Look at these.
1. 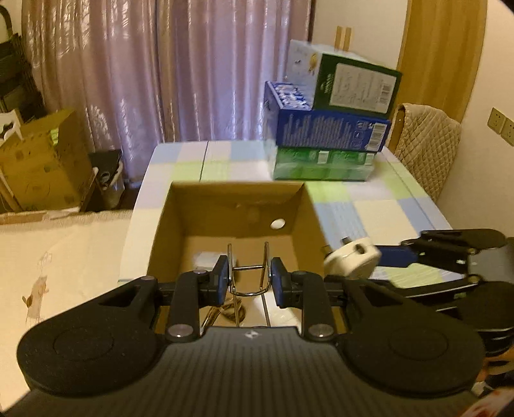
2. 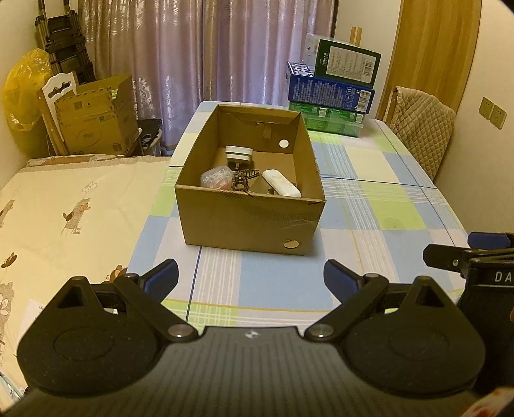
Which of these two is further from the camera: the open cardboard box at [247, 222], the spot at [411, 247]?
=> the spot at [411, 247]
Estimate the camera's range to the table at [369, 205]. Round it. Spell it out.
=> twenty inches
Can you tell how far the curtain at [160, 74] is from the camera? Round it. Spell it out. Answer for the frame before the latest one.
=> forty-six inches
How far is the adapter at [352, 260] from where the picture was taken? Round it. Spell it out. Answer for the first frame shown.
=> six inches
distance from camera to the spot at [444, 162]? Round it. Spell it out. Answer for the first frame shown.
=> thirty-one inches
